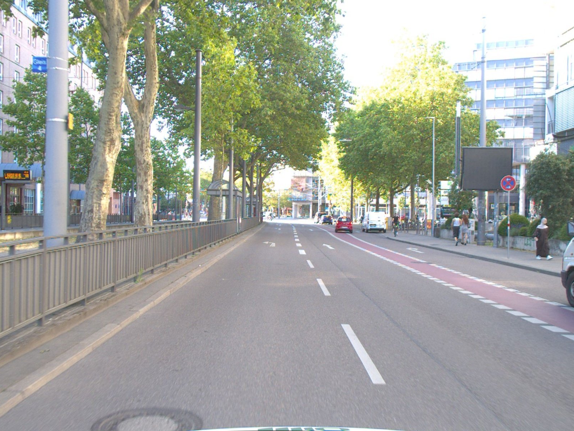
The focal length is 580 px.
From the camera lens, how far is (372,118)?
202ft

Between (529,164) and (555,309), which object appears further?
(529,164)

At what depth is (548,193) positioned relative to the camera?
82.3 feet

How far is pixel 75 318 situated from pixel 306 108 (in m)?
37.3

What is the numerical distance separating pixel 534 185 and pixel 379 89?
42.4 metres

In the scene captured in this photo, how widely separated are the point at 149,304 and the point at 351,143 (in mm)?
57804

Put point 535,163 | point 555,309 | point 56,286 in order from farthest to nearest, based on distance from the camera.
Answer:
point 535,163
point 555,309
point 56,286

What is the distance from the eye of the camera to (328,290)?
41.1 feet

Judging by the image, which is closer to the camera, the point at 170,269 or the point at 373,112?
the point at 170,269

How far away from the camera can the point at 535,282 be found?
1575 centimetres

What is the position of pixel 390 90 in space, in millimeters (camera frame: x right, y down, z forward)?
(11268, -12875, 63052)

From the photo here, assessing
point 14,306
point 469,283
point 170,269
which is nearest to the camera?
point 14,306

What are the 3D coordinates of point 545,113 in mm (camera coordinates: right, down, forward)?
(18811, -7080, 42657)

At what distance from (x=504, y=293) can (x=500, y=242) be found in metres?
19.0

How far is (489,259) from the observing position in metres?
24.0

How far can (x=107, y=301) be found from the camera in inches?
347

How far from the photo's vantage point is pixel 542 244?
23009mm

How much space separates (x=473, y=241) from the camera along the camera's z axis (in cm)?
3417

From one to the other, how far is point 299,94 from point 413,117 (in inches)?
1296

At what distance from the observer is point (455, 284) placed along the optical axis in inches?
570

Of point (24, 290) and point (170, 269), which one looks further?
point (170, 269)

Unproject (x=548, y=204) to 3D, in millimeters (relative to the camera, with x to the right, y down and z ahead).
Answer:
(11489, -470, 25763)

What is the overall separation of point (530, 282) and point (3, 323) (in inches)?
546
